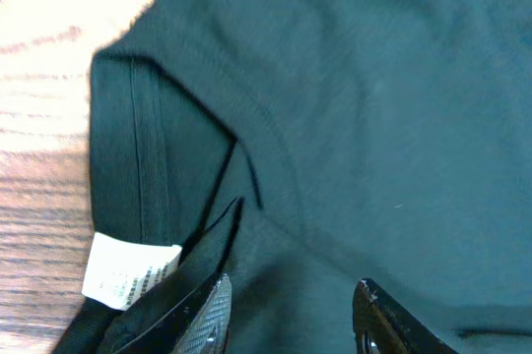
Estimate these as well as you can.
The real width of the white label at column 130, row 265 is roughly 2.9 centimeters.
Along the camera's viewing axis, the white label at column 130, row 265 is 13.1 centimeters out.
